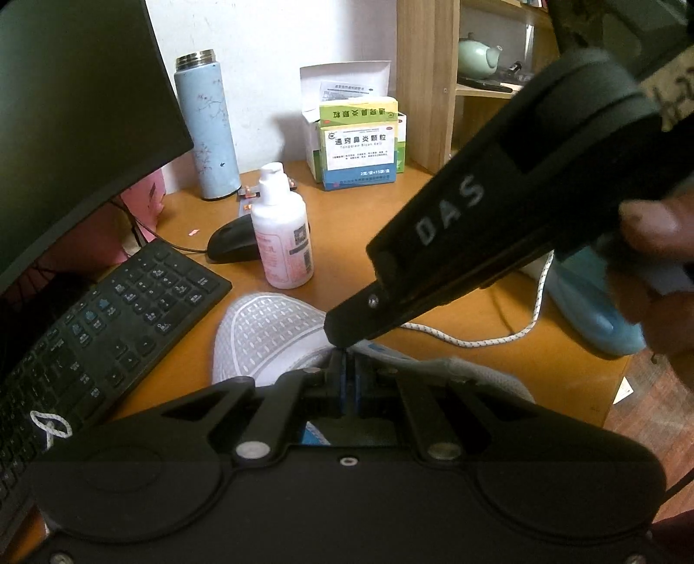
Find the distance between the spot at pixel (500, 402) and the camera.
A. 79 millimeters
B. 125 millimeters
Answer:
A
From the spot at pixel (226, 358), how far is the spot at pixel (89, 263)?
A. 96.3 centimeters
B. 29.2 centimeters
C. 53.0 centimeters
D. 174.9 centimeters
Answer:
B
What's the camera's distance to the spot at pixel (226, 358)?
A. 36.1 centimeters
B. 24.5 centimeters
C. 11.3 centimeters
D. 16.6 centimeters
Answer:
D
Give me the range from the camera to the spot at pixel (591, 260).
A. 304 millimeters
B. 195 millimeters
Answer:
B
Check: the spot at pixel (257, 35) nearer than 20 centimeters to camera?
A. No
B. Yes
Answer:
A
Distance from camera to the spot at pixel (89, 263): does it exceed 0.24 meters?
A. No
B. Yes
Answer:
B
